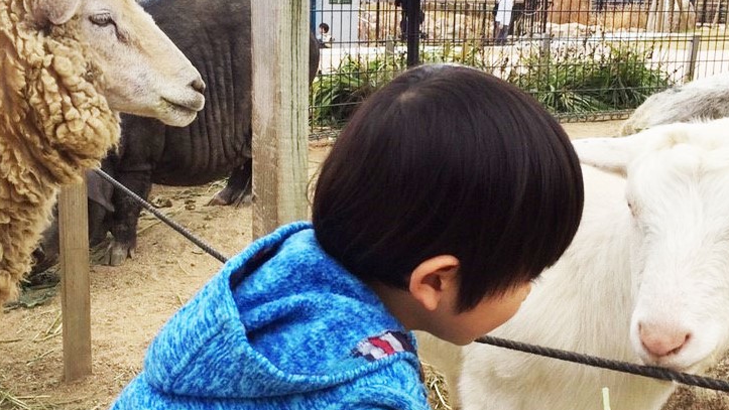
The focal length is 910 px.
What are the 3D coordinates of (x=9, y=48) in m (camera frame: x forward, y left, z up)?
(2.81, 1.10, 0.48)

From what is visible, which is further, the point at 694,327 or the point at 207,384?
the point at 694,327

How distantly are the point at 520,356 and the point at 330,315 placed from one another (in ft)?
4.40

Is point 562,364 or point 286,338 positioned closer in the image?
point 286,338

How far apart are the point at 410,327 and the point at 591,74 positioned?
10.5 metres

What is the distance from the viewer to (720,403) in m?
2.58

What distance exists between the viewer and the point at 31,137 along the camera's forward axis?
2886 millimetres

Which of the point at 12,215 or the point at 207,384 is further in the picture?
the point at 12,215

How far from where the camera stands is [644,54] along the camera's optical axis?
12.0 meters

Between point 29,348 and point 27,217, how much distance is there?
1.54 m

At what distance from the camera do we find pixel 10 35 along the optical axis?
2.79 m

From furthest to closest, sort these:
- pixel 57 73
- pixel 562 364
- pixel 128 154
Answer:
1. pixel 128 154
2. pixel 57 73
3. pixel 562 364

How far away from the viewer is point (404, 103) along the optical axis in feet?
3.84

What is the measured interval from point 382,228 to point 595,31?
12.0 m

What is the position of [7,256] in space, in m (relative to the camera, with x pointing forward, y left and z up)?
(3.09, 1.22, -0.18)

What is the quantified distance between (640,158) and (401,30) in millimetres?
8476

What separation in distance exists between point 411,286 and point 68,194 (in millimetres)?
2789

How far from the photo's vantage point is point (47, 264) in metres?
5.26

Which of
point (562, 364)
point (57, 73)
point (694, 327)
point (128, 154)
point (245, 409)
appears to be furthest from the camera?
point (128, 154)

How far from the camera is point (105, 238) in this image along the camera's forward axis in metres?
6.05

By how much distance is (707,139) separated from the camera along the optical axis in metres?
2.09

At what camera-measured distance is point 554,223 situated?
3.96 feet

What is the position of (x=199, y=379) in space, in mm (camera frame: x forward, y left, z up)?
(1113, 203, -214)
